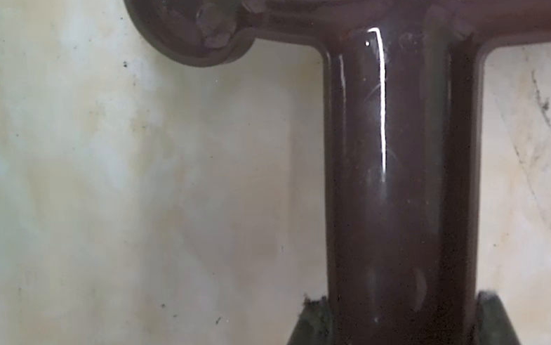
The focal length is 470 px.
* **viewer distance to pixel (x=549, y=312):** 5.2 in
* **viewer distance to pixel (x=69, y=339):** 9.2 in
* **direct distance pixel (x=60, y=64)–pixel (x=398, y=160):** 5.6 in
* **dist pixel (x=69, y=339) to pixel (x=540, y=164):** 7.8 in
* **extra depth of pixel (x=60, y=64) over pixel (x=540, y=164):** 2.7 in
